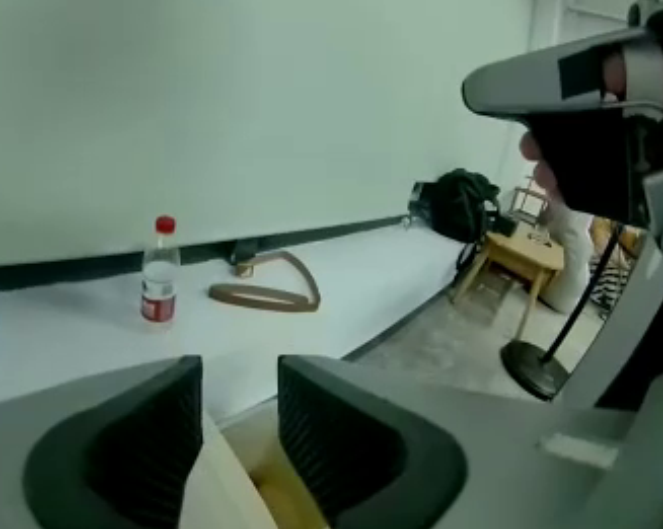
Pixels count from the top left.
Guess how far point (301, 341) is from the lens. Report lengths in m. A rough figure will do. Somewhere near 0.74 metres.
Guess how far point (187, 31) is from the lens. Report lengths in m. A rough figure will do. Somewhere near 0.37 metres.
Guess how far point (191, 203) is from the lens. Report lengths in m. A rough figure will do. Somewhere near 0.54 metres.
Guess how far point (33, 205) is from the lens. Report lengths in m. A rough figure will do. Somewhere near 0.31 metres.
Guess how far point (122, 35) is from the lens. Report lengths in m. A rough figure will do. Somewhere near 0.30 metres.
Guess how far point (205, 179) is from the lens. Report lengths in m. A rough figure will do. Somewhere near 0.54 metres.
